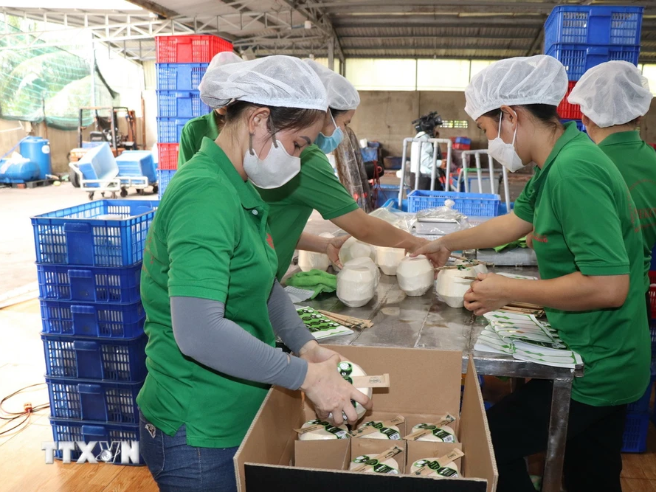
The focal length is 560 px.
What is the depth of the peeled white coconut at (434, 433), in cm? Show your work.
Opposite edges: (411, 433), (456, 435)
Real size ≈ 11.4 cm
Size in the image = √((456 − 411)² + (435 − 433)²) = 45 px
Distance from the camera = focal length × real size / size in the image = 560 × 11.4 / 45 = 141.9 cm
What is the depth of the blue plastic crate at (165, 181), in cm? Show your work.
Opposite edges: (159, 169), (159, 199)
Real size ≈ 35.3 cm
Size in the image = 199 − 169 = 30 px
Distance from the camera = focal length × real size / size in the image = 560 × 35.3 / 30 = 658.9 cm
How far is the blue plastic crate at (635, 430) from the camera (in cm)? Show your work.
Opposite edges: (638, 412), (634, 453)
Real size ≈ 21.4 cm
Size in the image = √((638 − 634)² + (453 − 412)²) = 41 px
Distance from the camera = focal length × real size / size in the image = 560 × 21.4 / 41 = 292.3 cm
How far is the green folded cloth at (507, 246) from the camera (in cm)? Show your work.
Opposite edges: (492, 249), (526, 240)
Real size ≈ 18.1 cm
Size in the image = √((526 − 492)² + (249 − 240)²) = 35 px
Distance from the camera = focal length × real size / size in the image = 560 × 18.1 / 35 = 289.6 cm
